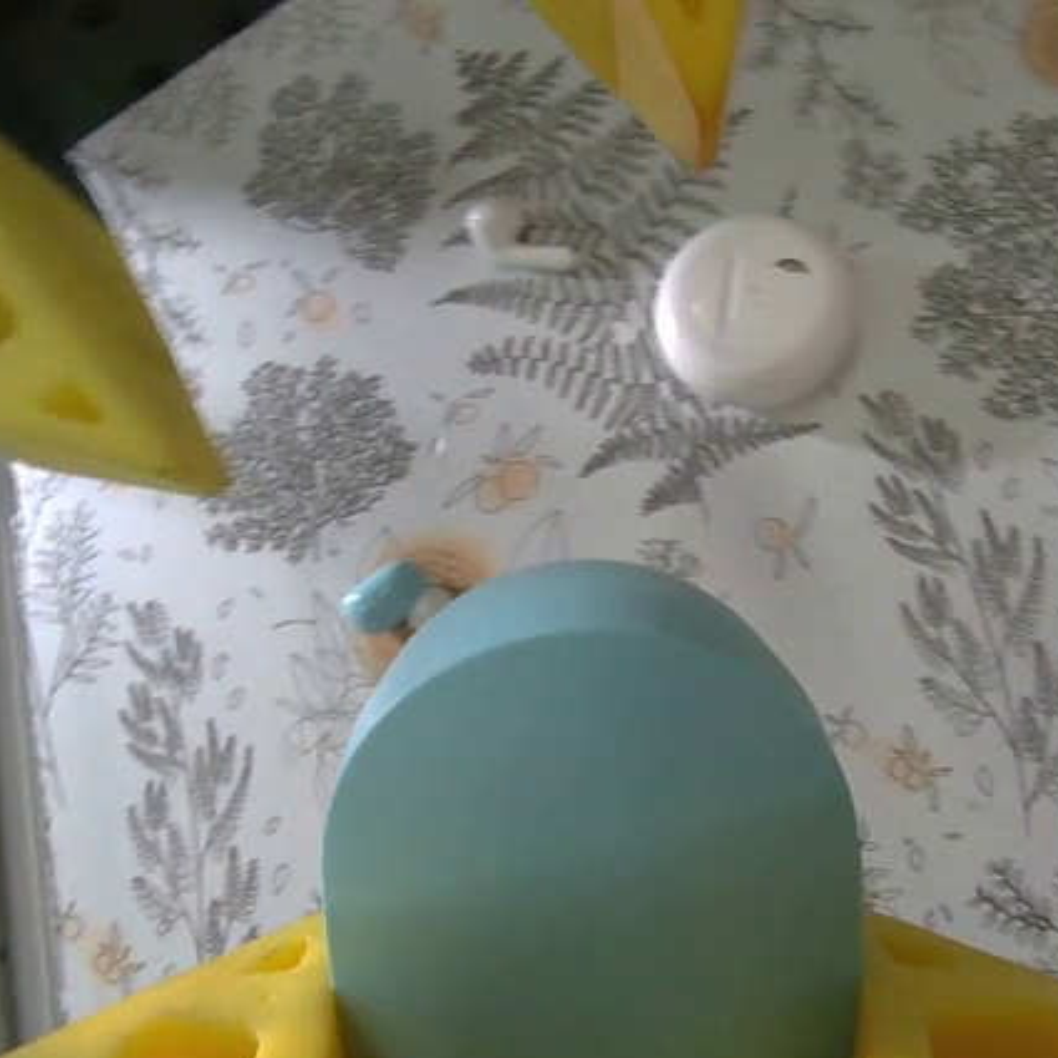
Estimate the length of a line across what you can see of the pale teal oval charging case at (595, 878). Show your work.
True size ≈ 3.8 cm
Opposite edges: (324, 878), (860, 878)
Size in the image = 860 - 324 = 536 px
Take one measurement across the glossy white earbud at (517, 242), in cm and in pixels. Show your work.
True size ≈ 2.5 cm
Opposite edges: (477, 205), (546, 270)
Size in the image = √((546 - 477)² + (270 - 205)²) = 95 px
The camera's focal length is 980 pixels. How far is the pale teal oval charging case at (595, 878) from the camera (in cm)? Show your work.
Distance = focal length · true size / size in the image = 980 · 3.8 / 536 = 6.9 cm
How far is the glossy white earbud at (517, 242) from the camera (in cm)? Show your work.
Distance = focal length · true size / size in the image = 980 · 2.5 / 95 = 25.8 cm
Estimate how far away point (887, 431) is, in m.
0.242
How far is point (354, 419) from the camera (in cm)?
26.7
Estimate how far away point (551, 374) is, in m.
0.261
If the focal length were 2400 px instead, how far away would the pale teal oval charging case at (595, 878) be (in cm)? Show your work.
Distance = focal length · true size / size in the image = 2400 · 3.8 / 536 = 17.0 cm
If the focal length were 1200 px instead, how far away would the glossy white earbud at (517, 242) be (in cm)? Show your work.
Distance = focal length · true size / size in the image = 1200 · 2.5 / 95 = 31.6 cm
